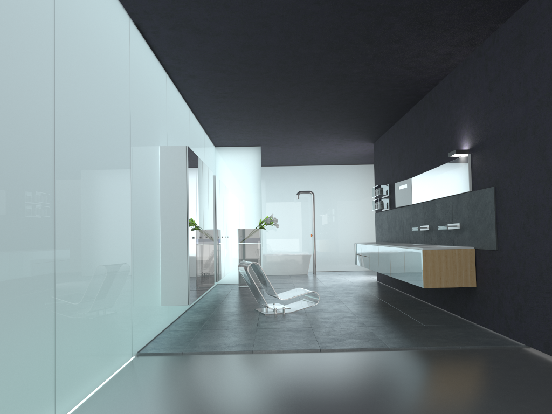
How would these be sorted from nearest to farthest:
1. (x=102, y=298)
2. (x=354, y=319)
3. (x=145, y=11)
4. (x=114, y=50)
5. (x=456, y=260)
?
1. (x=102, y=298)
2. (x=114, y=50)
3. (x=145, y=11)
4. (x=456, y=260)
5. (x=354, y=319)

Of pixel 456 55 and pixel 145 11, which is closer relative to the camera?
pixel 145 11

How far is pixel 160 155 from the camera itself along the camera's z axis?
6652mm

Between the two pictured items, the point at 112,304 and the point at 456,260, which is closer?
the point at 112,304

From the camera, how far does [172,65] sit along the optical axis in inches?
273

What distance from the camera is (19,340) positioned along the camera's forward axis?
2918 mm

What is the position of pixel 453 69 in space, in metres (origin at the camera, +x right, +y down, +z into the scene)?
(2.73, -2.27, 7.34)

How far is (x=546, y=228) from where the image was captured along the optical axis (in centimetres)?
493

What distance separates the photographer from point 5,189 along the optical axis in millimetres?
2799

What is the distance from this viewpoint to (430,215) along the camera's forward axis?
8.46 metres

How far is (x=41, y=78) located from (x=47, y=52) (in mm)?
239

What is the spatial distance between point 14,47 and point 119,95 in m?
2.03

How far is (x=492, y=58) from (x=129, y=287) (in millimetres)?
5207

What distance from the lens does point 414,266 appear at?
23.1 feet

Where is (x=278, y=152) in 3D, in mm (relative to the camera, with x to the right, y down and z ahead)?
(89, -1940, 14353)

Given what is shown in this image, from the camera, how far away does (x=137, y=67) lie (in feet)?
18.5

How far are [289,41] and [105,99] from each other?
267 centimetres

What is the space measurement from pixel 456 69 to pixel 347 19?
2515 mm

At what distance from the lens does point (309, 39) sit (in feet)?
20.0

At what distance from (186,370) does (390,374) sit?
197 cm

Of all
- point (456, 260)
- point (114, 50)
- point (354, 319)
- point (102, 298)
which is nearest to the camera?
point (102, 298)

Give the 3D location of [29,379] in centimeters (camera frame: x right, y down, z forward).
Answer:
(-156, 103, 303)

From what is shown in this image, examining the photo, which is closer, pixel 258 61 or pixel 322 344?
pixel 322 344
